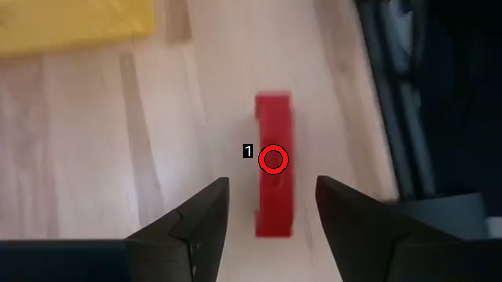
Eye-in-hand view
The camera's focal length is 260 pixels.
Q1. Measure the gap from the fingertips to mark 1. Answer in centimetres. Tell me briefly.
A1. Looks like 1.3cm.

